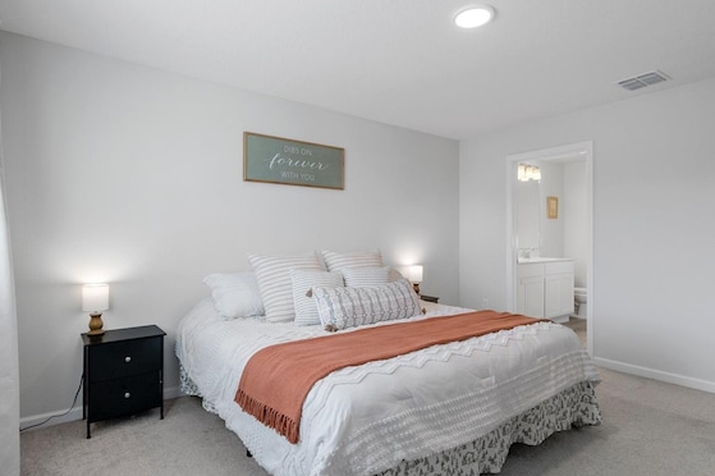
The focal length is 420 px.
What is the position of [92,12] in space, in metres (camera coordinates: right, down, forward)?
(-1.45, -1.23, 2.35)

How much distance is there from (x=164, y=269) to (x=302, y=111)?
178cm

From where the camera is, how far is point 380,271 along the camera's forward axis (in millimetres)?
3311

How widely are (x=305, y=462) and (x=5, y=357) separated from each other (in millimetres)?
1423

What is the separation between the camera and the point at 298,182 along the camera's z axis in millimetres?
3745

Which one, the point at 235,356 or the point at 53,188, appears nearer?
the point at 235,356

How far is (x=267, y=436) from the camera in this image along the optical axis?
6.07ft

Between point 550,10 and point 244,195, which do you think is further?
point 244,195

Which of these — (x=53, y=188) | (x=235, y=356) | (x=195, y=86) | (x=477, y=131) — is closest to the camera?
(x=235, y=356)

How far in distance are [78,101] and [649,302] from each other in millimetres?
4591

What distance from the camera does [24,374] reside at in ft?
8.44

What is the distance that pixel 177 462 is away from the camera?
219 centimetres

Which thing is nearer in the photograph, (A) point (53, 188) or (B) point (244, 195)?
(A) point (53, 188)

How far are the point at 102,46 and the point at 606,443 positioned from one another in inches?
154

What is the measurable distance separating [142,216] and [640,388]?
3.98 m

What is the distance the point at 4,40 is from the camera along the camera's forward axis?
256 cm

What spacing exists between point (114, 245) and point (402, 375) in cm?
222

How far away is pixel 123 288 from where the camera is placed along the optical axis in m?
2.90

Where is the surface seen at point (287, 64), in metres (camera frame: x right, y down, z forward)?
(-0.49, -1.20, 2.99)

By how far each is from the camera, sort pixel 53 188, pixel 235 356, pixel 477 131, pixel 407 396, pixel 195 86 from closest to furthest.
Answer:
pixel 407 396 → pixel 235 356 → pixel 53 188 → pixel 195 86 → pixel 477 131

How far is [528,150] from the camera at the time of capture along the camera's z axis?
4.42 meters

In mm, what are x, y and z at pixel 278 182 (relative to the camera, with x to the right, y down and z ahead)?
(-675, -471, 3621)

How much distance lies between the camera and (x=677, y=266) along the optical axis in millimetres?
3434
